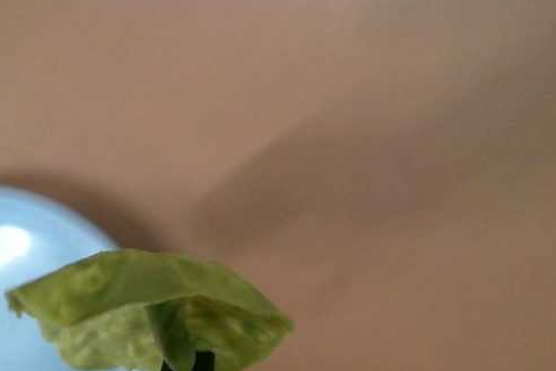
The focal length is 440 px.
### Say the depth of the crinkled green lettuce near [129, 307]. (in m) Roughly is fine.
approx. 0.13 m

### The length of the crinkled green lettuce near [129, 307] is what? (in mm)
approx. 89 mm

